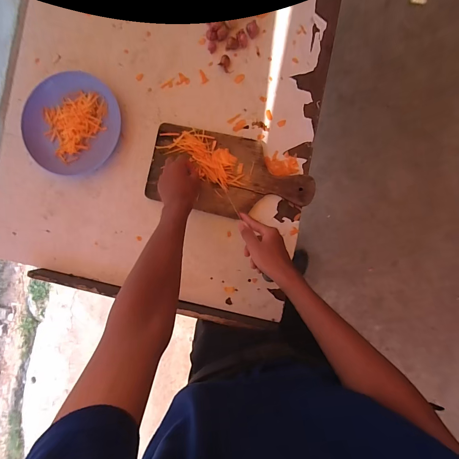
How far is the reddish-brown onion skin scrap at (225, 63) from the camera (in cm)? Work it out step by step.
Endpoints: (225, 54), (225, 72)
Real size: about 3.9 cm
Size in the image = 72 - 54 = 18 px
Focal length: about 290 px
Depth = focal length * real size / size in the image = 290 * 3.9 / 18 = 62.8 cm
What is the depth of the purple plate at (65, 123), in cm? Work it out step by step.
Endpoints: (71, 71), (71, 175)
Real size: about 23.2 cm
Size in the image = 175 - 71 = 104 px
Depth = focal length * real size / size in the image = 290 * 23.2 / 104 = 64.7 cm
